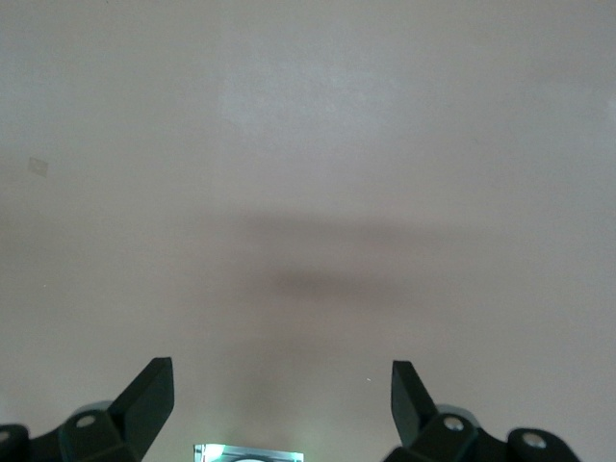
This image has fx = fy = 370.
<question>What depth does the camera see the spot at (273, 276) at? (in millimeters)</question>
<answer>589 mm</answer>
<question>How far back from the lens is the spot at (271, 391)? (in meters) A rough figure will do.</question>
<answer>0.63 m</answer>
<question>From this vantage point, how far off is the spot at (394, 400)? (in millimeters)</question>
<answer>143 mm</answer>
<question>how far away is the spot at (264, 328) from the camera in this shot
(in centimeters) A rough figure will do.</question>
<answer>61 cm</answer>
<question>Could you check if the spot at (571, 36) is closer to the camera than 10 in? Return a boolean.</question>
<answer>False</answer>
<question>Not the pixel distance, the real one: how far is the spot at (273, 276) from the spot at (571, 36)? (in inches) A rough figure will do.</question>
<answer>21 in</answer>
